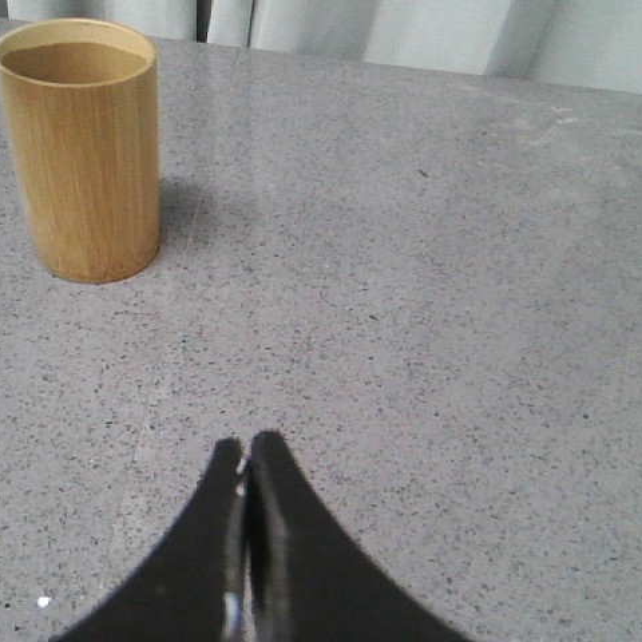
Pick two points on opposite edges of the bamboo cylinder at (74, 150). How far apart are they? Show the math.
Physical span ≈ 7.8 cm
Endpoints: (11, 152), (157, 148)
Span in the image = √((157 − 11)² + (152 − 148)²) = 146 px
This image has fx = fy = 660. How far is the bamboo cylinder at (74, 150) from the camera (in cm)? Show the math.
Distance = focal length × physical span / span in the image = 660 × 7.8 / 146 = 35.3 cm
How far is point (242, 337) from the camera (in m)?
0.38
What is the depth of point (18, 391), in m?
0.34
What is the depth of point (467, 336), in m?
0.40
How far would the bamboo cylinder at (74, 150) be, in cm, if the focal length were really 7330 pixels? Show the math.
Distance = focal length × physical span / span in the image = 7330 × 7.8 / 146 = 391.6 cm
